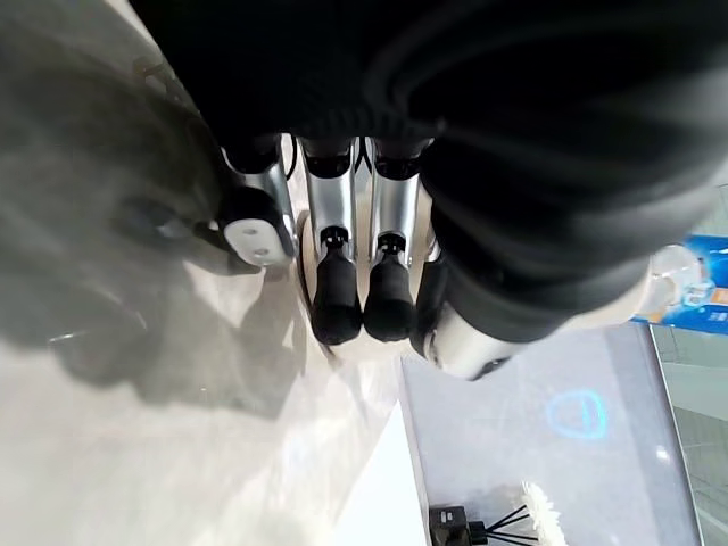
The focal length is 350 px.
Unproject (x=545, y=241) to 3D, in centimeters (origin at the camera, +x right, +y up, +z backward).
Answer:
(2.7, 0.8, -5.7)

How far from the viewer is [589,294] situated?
0.211ft

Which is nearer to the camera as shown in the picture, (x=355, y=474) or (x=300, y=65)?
(x=300, y=65)

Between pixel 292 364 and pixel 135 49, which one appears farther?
pixel 292 364

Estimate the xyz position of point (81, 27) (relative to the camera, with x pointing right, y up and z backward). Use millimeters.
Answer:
(-66, 60, -79)

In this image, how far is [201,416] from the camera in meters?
0.10

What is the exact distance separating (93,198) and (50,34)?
3.4 centimetres

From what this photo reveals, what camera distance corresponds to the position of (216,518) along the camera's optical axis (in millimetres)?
100

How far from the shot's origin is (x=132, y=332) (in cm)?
8.2

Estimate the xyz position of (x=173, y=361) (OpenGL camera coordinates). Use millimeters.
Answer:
(-52, -17, -93)

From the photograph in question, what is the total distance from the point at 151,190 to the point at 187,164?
0.067ft

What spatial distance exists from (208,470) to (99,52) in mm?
109

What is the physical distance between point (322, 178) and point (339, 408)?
0.14 m

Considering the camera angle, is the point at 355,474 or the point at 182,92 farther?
the point at 355,474

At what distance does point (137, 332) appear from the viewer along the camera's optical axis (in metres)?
0.08

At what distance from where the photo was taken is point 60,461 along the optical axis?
63 millimetres

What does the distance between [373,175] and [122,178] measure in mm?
72

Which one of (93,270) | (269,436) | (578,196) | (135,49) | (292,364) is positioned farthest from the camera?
(292,364)

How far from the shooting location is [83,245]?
0.07 metres

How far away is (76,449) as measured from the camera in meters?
0.07

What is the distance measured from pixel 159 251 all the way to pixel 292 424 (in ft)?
0.30

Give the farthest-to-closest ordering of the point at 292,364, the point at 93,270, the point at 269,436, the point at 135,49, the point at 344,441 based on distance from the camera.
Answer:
the point at 344,441
the point at 292,364
the point at 269,436
the point at 135,49
the point at 93,270

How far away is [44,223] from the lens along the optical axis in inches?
2.61
